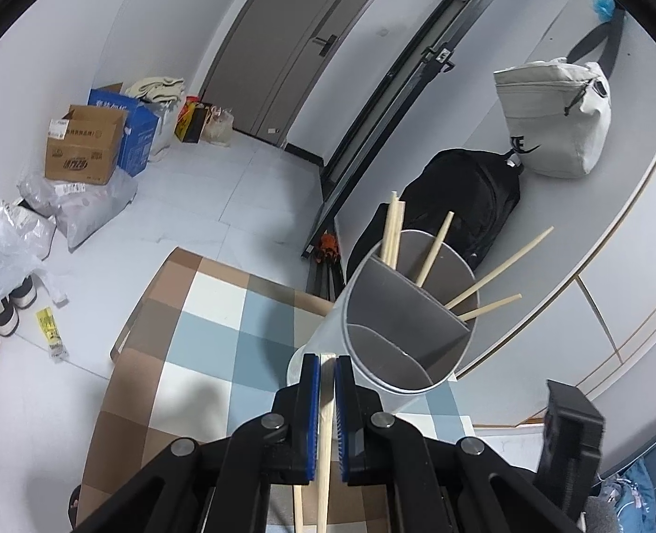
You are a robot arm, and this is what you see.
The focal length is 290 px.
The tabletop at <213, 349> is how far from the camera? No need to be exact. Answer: 24 centimeters
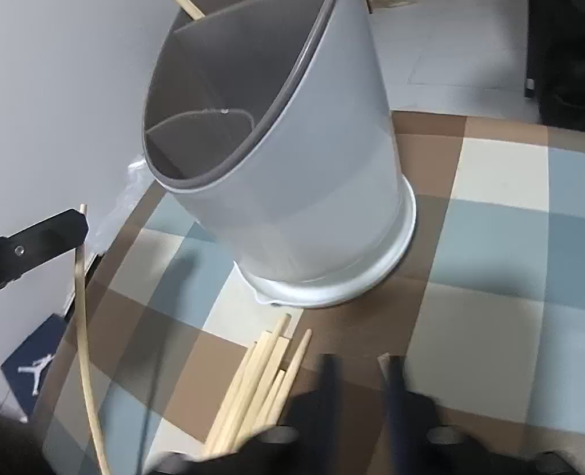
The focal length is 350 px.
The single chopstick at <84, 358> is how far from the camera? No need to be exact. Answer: 15 centimeters
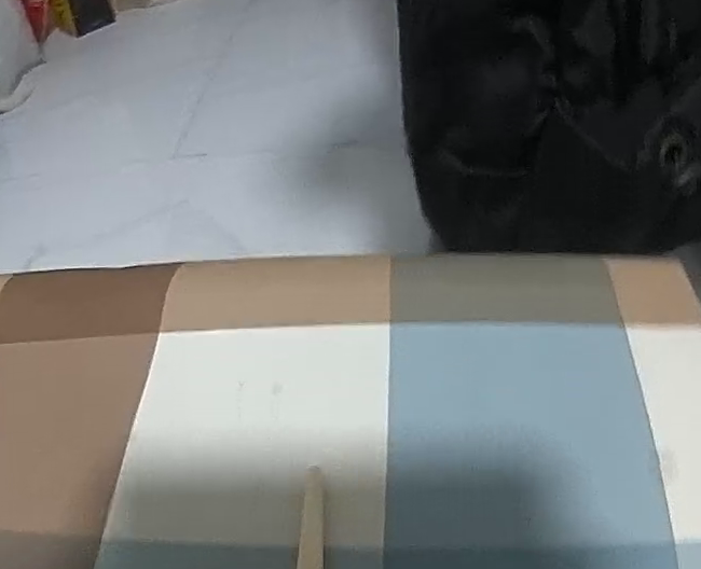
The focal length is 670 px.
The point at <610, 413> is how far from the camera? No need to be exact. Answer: 15 centimeters
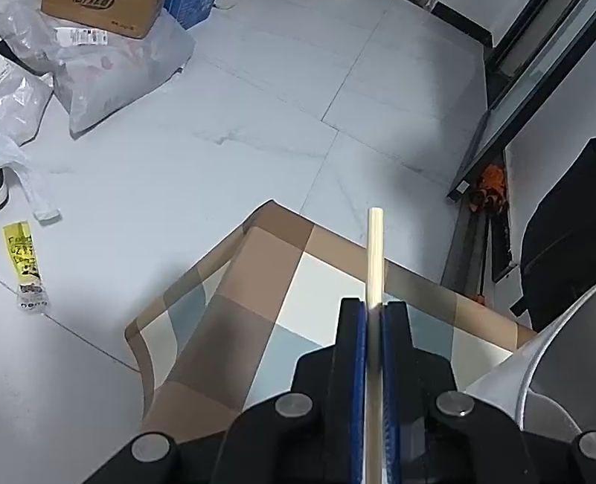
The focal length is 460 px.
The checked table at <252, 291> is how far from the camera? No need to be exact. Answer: 28 centimeters
